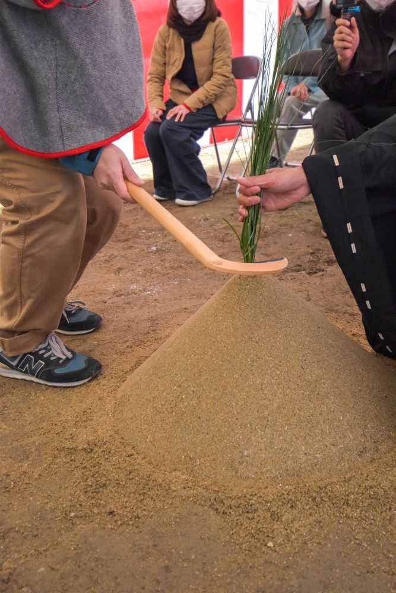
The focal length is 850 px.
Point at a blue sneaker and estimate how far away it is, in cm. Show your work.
Position in the image: (78, 319)
Endpoints: (60, 319), (101, 319)
Span in the image = 101 - 60 = 41 px
True span ≈ 13.2 cm
Depth = focal length × true span / span in the image = 850 × 13.2 / 41 = 273.7 cm
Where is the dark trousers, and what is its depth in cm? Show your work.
Position in the image: (180, 153)
Endpoints: (175, 197), (176, 104)
Span in the image = √((176 - 175)² + (197 - 104)²) = 93 px
True span ≈ 46.3 cm
Depth = focal length × true span / span in the image = 850 × 46.3 / 93 = 423.2 cm
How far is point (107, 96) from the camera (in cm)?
218.4
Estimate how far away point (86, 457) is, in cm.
213.6
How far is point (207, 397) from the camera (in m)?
2.126
